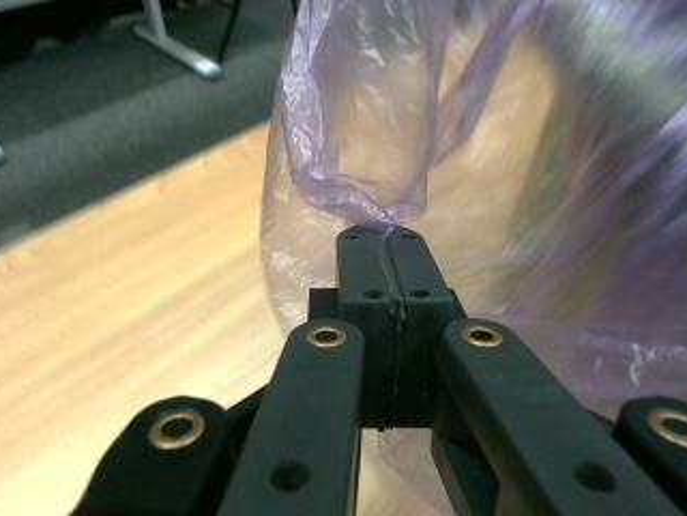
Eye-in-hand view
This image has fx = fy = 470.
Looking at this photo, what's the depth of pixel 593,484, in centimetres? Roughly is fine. 5
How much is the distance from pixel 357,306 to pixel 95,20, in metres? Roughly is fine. 2.27
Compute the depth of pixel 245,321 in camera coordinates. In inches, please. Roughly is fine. 11
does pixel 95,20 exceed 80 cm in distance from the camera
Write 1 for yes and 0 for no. 1
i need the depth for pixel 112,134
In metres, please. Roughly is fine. 1.46
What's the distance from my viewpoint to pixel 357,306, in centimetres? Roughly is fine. 9
